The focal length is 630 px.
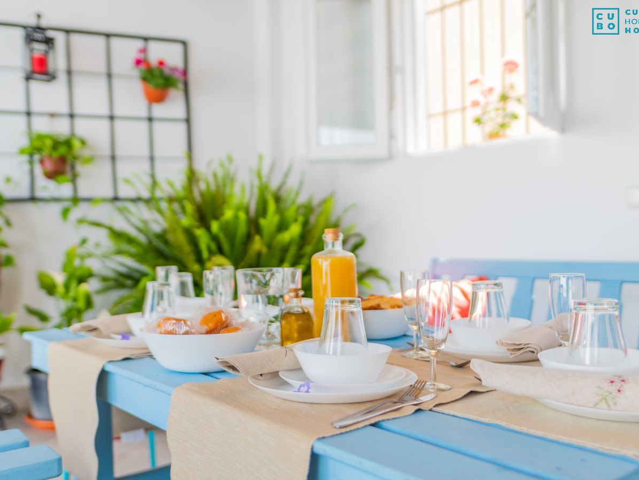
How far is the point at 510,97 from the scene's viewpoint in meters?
3.02

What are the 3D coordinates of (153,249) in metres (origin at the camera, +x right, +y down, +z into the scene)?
(-0.92, 0.05, 3.49)

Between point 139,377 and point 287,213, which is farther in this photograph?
point 287,213

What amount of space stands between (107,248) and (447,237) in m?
1.95

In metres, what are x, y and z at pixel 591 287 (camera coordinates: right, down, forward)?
(1.03, 0.18, 2.40)

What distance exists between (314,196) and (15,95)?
1.78 metres

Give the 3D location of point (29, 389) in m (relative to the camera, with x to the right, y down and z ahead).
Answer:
(-1.55, 0.79, 3.39)

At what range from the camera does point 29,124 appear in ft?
11.4

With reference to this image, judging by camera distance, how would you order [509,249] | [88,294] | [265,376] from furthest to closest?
[88,294] → [509,249] → [265,376]

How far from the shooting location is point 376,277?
3.50 m

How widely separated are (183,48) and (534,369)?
3563 millimetres

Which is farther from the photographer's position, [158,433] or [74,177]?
[74,177]

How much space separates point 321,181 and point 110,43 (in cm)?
148

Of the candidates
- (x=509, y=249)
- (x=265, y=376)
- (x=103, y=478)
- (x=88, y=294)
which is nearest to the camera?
(x=265, y=376)

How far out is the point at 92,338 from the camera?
5.15ft

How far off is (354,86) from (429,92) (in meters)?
0.41

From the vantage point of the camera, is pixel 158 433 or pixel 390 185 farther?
pixel 390 185

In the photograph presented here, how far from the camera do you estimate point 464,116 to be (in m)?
3.29

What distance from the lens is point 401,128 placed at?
3.39 metres

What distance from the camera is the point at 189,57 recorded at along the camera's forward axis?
3983 mm

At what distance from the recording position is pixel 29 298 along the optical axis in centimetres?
351

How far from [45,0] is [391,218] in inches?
89.4

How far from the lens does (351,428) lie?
0.81 meters
